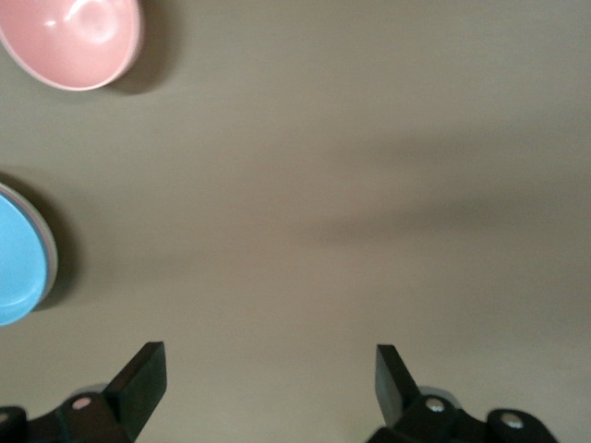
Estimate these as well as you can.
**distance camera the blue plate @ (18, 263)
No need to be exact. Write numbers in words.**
four hundred fifty-three millimetres

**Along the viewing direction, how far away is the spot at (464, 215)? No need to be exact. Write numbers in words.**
four hundred forty-two millimetres

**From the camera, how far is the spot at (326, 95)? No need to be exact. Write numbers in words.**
four hundred one millimetres

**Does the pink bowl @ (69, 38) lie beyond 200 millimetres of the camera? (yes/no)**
yes

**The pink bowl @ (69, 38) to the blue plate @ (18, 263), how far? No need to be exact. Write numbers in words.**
two hundred eighty-four millimetres

